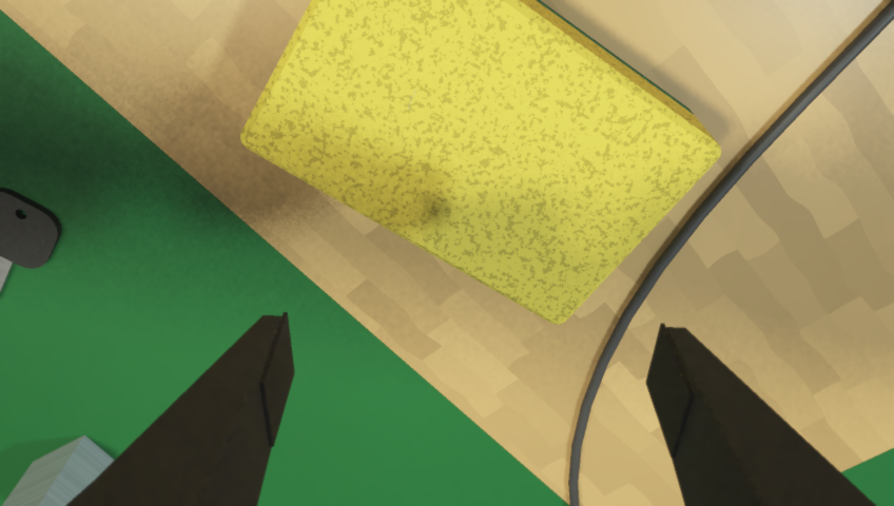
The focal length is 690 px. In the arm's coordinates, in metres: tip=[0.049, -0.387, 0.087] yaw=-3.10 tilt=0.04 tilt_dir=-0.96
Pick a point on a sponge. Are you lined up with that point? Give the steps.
Sponge: pixel (482, 138)
Spot straight below the gripper: (471, 192)
Gap right in the picture ≈ 0.003 m
Gap up in the picture ≈ 0.016 m
Picture right, in the arm's axes = (cos(yaw), sin(yaw)) = (cos(-3.10), sin(-3.10)) = (-0.999, -0.042)
Picture up, in the arm's axes = (-sin(yaw), cos(yaw)) = (0.042, -0.999)
Move = gap right × picture right + gap up × picture up = 0.003 × (-0.999, -0.042) + 0.016 × (0.042, -0.999) = (-0.002, -0.016) m
New position = tip + move = (0.049, -0.387) + (-0.002, -0.016) = (0.047, -0.403) m
Length of the move = √((-0.002)² + (-0.016)²) = 0.016 m
Lined up (within 0.02 m)? 0.016 < 0.02, so yes
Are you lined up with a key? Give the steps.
Key: pixel (25, 233)
Spot straight below the gripper: (471, 192)
Gap right in the picture ≈ -0.156 m
Gap up in the picture ≈ -0.038 m
Picture right, in the arm's axes = (cos(yaw), sin(yaw)) = (cos(-3.10), sin(-3.10)) = (-0.999, -0.042)
Picture up, in the arm's axes = (-sin(yaw), cos(yaw)) = (0.042, -0.999)
Move = gap right × picture right + gap up × picture up = -0.156 × (-0.999, -0.042) + (-0.038) × (0.042, -0.999) = (0.154, 0.045) m
New position = tip + move = (0.049, -0.387) + (0.154, 0.045) = (0.203, -0.342) m
Length of the move = √(0.154² + 0.045²) = 0.160 m
Lined up (within 0.02 m)? 0.160 ≥ 0.02, so no
